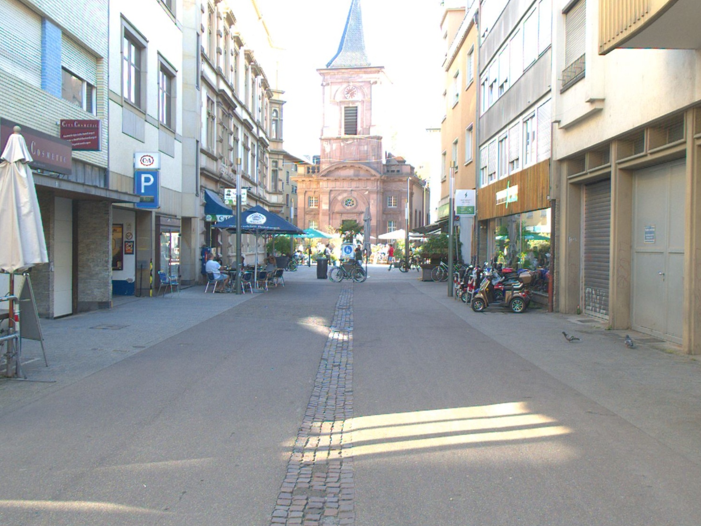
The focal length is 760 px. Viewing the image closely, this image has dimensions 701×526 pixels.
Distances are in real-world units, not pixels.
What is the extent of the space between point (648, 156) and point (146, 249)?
50.6 feet

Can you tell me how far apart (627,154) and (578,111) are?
2.25 metres

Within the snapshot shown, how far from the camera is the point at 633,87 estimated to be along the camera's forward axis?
1418 centimetres

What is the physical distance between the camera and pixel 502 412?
24.9 ft

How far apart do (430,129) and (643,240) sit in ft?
213

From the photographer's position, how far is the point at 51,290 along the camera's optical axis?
15.8 meters

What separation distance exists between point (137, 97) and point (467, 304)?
11.4 m

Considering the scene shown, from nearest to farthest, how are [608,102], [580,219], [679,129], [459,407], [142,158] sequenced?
[459,407] < [679,129] < [608,102] < [580,219] < [142,158]

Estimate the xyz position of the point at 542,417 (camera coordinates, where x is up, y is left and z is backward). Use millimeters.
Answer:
(-1409, -1842, -7333)

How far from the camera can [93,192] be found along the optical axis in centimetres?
1548

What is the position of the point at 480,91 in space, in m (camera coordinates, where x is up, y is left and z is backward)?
(6.66, -5.31, -31.14)

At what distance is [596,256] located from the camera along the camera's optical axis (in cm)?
1823

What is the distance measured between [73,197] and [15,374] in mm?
9589

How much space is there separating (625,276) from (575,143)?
3.81 metres

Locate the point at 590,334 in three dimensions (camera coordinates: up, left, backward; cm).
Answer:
(-130, -456, -1447)

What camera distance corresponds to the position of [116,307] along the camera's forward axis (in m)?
19.6

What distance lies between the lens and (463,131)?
36559 millimetres

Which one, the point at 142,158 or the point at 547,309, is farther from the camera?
the point at 142,158

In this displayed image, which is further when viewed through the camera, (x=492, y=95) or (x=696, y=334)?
(x=492, y=95)

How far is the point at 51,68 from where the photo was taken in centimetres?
1551

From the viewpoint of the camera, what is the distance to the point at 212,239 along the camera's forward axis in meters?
34.1

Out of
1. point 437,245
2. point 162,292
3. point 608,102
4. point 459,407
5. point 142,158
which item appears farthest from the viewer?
point 437,245

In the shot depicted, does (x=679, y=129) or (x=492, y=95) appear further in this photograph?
(x=492, y=95)
